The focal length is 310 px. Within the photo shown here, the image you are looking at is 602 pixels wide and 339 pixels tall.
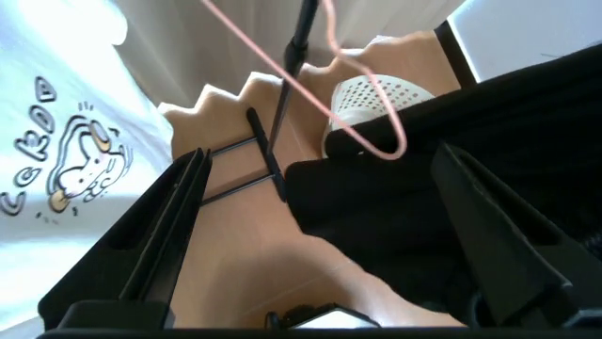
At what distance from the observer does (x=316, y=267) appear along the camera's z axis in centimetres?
118.4

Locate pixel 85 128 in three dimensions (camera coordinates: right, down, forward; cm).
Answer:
(-32.2, -6.2, 44.9)

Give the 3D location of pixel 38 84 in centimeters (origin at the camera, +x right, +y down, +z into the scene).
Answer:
(-32.2, -10.5, 36.7)

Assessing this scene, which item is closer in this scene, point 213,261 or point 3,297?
point 3,297

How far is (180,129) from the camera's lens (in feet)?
3.926

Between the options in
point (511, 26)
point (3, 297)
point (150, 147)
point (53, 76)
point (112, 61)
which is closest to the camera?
point (3, 297)

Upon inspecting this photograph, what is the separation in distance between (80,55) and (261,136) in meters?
0.790

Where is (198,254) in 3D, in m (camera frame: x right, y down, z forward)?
(-0.379, 0.319, 1.133)

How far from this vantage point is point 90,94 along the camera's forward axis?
1.597 ft

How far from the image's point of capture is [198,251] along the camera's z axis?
1136 mm

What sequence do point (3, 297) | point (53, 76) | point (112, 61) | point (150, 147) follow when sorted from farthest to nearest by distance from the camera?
point (150, 147) > point (112, 61) > point (53, 76) > point (3, 297)

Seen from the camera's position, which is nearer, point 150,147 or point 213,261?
point 150,147

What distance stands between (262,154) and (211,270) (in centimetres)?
48.3

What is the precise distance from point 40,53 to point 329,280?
108.5 centimetres

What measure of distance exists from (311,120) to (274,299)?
720mm

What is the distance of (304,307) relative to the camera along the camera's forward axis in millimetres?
1146

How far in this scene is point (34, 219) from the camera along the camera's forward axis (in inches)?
14.18

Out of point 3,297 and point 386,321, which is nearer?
point 3,297

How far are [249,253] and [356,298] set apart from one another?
451 millimetres

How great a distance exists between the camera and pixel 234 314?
1.103 meters

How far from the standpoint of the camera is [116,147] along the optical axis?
1.756ft

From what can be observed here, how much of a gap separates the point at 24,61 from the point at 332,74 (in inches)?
45.03

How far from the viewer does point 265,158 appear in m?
1.205
